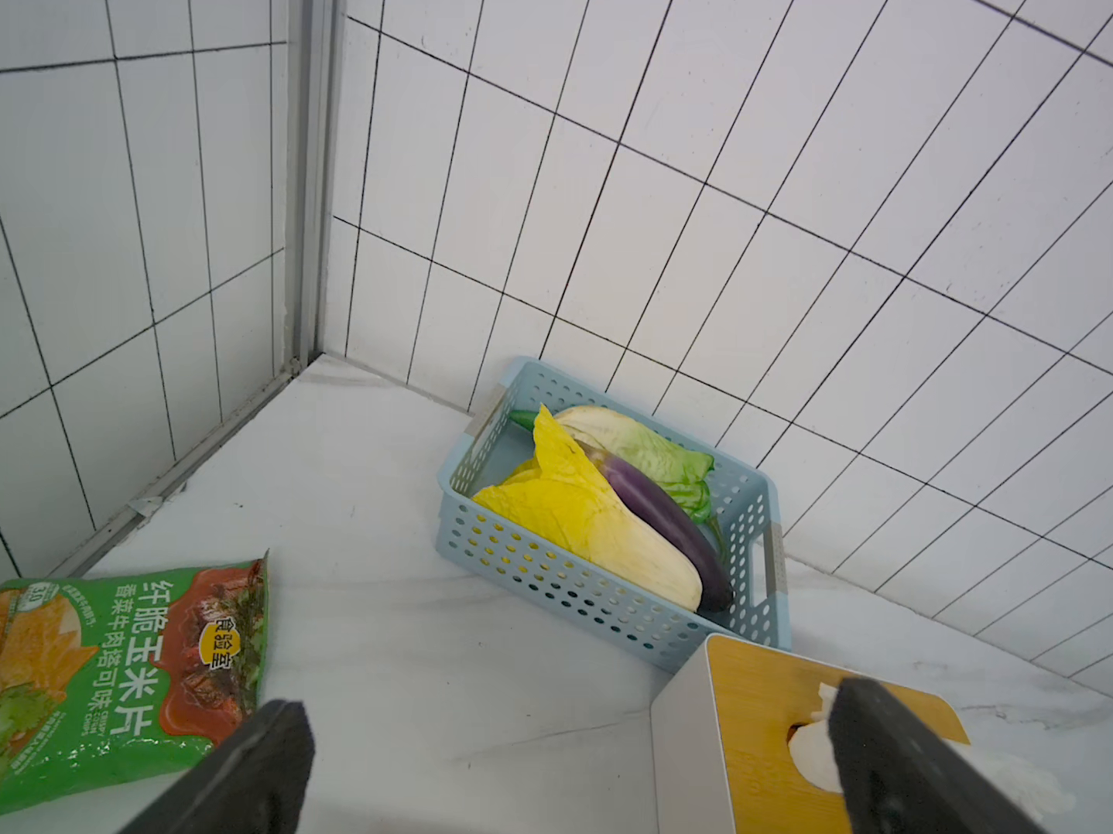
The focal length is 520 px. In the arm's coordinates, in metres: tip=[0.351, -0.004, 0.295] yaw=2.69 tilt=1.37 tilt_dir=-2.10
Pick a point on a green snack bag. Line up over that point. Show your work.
Green snack bag: at (109, 678)
Spot straight below the gripper: below the image
Offset right in the image ≈ -0.156 m
Offset up in the image ≈ 0.094 m
Image right, in the arm's axes = (cos(yaw), sin(yaw)) = (cos(2.69), sin(2.69)) = (-0.900, 0.436)
Image up, in the arm's axes = (-sin(yaw), cos(yaw)) = (-0.436, -0.900)
Move = offset right · image right + offset up · image up = -0.156 · (-0.900, 0.436) + 0.094 · (-0.436, -0.900) = (0.099, -0.153) m
New position = tip + move = (0.351, -0.004) + (0.099, -0.153) = (0.450, -0.157) m
Distance to move = √(0.099² + (-0.153)²) = 0.182 m
Lined up to begin with (within 0.02 m)? 0.182 ≥ 0.02, so no
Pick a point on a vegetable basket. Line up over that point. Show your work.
Vegetable basket: at (481, 540)
Spot straight below the gripper: below the image
Offset right in the image ≈ 0.037 m
Offset up in the image ≈ 0.220 m
Image right, in the arm's axes = (cos(yaw), sin(yaw)) = (cos(2.69), sin(2.69)) = (-0.900, 0.436)
Image up, in the arm's axes = (-sin(yaw), cos(yaw)) = (-0.436, -0.900)
Move = offset right · image right + offset up · image up = 0.037 · (-0.900, 0.436) + 0.220 · (-0.436, -0.900) = (-0.129, -0.182) m
New position = tip + move = (0.351, -0.004) + (-0.129, -0.182) = (0.222, -0.186) m
Distance to move = √((-0.129)² + (-0.182)²) = 0.223 m
Lined up to begin with (within 0.02 m)? 0.223 ≥ 0.02, so no
